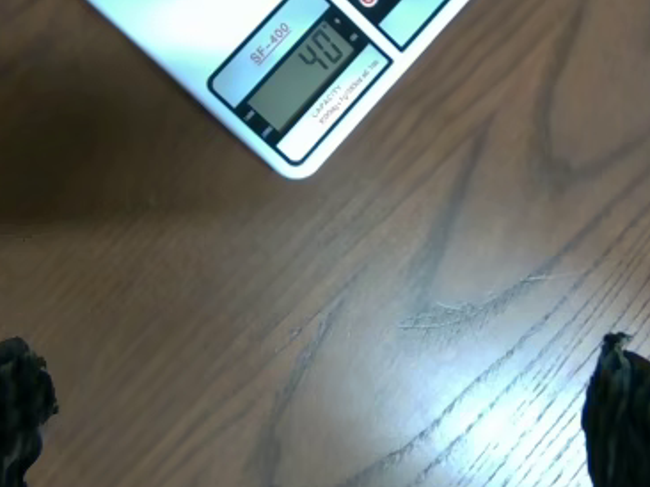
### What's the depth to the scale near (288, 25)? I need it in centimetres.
The scale near (288, 25) sits about 26.0cm away.

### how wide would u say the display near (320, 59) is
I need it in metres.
I'd say 0.020m.

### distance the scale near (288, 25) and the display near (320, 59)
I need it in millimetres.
About 21mm apart.

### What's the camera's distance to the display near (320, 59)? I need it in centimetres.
Somewhere near 26.2cm.

